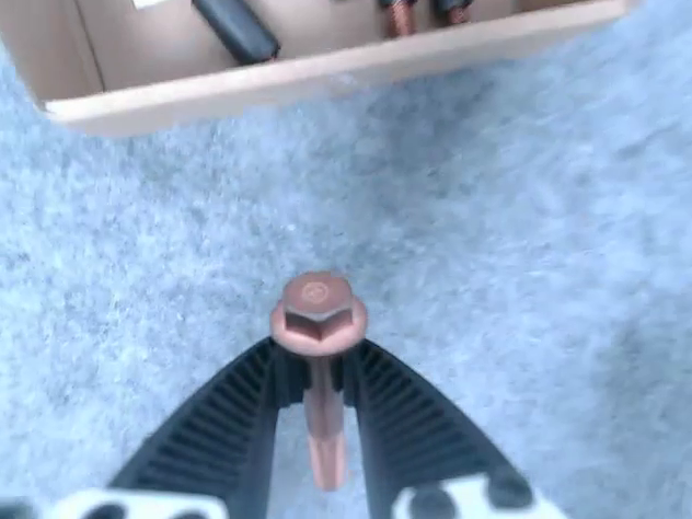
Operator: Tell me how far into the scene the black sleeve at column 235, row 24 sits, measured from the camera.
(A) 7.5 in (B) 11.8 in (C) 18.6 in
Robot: A
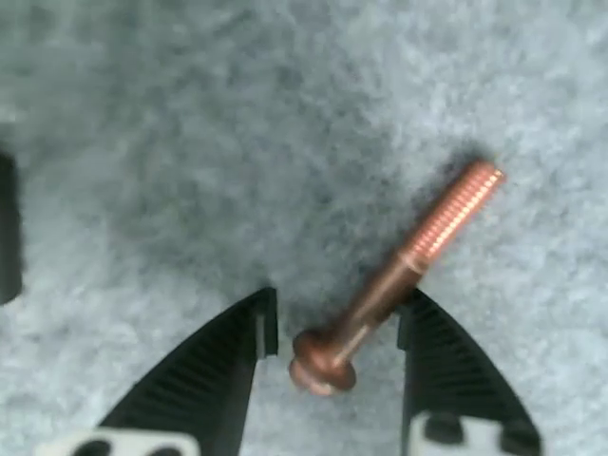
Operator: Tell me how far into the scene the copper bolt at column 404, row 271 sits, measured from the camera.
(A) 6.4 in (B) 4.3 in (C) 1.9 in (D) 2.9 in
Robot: B
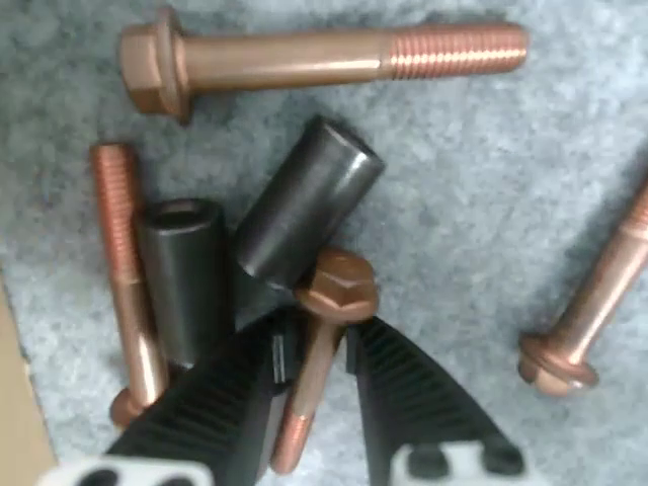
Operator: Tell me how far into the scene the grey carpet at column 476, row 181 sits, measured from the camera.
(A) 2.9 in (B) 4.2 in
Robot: B
